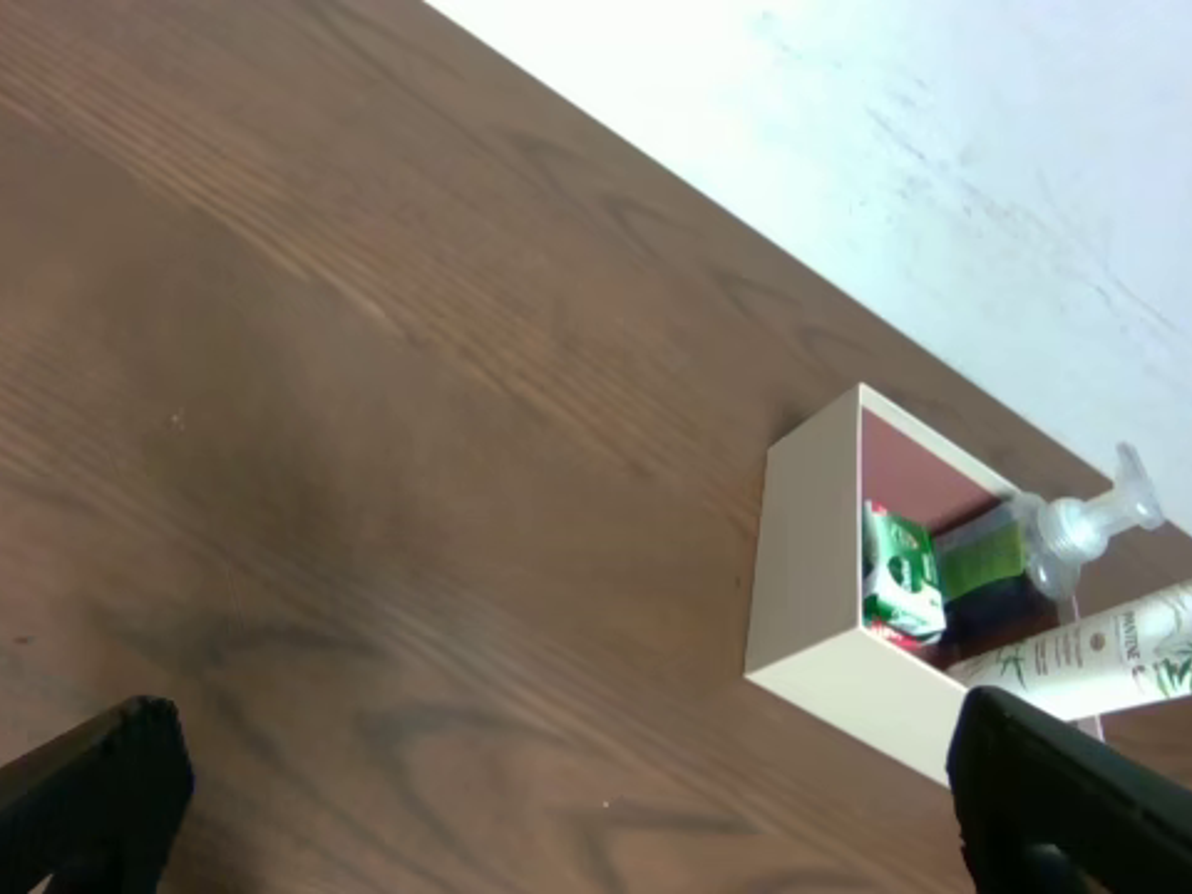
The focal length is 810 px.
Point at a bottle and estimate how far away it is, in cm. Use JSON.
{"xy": [1016, 555], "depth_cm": 51.7}
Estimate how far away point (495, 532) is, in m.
0.443
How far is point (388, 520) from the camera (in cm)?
41.5
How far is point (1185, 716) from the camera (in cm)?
69.4
